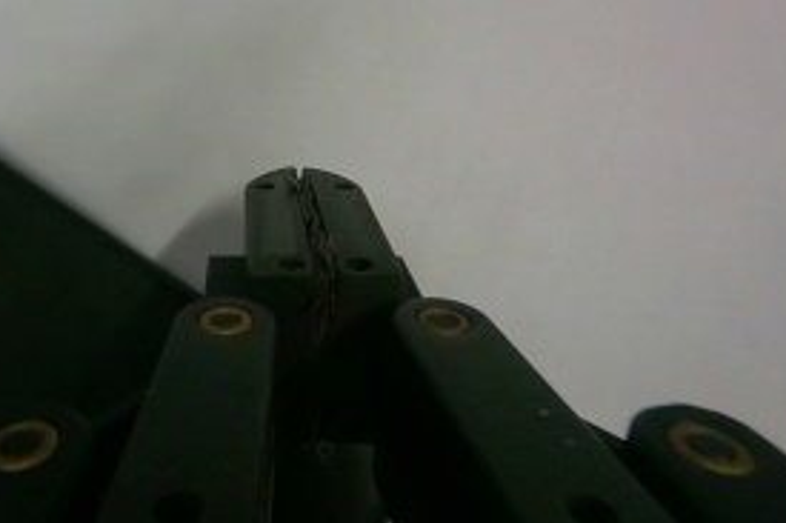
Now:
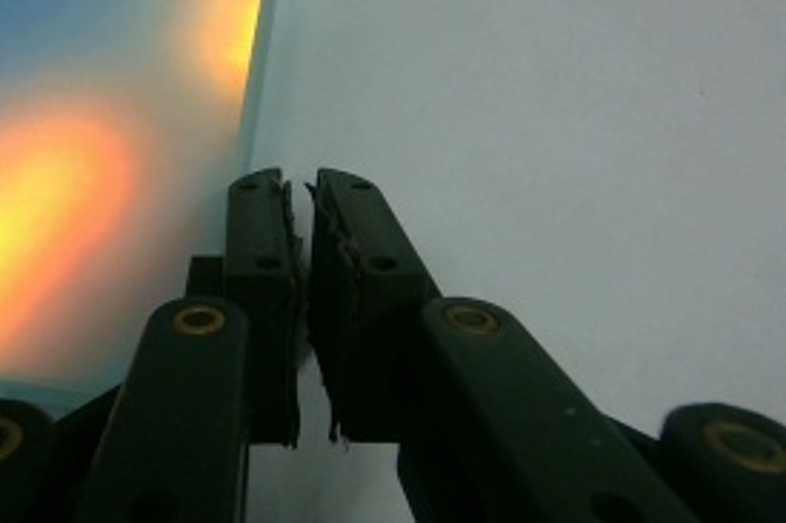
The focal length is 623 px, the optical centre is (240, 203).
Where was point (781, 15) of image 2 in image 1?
[487, 68]
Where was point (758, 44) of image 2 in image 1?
[465, 101]
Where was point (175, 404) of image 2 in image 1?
on the gripper
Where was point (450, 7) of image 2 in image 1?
[144, 98]
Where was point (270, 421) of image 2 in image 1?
on the gripper
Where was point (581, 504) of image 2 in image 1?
on the gripper
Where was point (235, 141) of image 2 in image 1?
moved
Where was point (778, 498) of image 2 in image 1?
on the gripper
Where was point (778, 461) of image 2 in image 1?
on the gripper
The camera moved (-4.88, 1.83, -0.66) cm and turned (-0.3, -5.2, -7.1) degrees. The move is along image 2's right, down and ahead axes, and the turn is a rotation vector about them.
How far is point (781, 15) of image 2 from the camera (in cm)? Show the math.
In image 1: (487, 68)
Lens distortion: small
Corrected for the turn = (487, 68) rotated by (0.3, 5.2, 7.1) degrees = (571, 95)
Parallax in x = 571 - 781 = -210 px
Pixels from centre = 571 - 240 = 331 px
Depth = (focal length × move right - pixels from centre × move ahead) / parallax = (623 × (-4.88) - 331 × (-0.66)) / (-210) = (-3040.24 - (-218.46)) / (-210) = -2821.78 / (-210) = 13.4 cm
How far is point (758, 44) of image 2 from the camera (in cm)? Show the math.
In image 1: (465, 101)
Lens distortion: small
Corrected for the turn = (465, 101) rotated by (0.3, 5.2, 7.1) degrees = (543, 127)
Parallax in x = 543 - 758 = -215 px
Pixels from centre = 543 - 240 = 303 px
Depth = (focal length × move right - pixels from centre × move ahead) / parallax = (623 × (-4.88) - 303 × (-0.66)) / (-215) = (-3040.24 - (-199.98)) / (-215) = -2840.26 / (-215) = 13.2 cm
